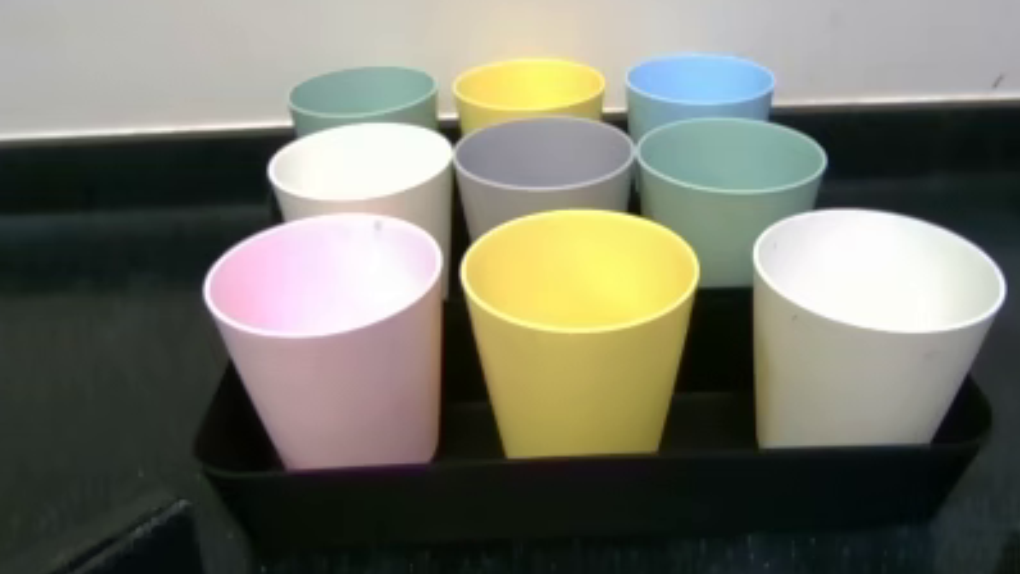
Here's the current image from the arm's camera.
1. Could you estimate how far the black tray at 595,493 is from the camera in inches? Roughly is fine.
About 11 in
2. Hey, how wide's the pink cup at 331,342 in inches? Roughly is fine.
About 3 in
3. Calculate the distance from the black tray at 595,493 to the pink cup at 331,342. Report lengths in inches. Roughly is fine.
About 4 in
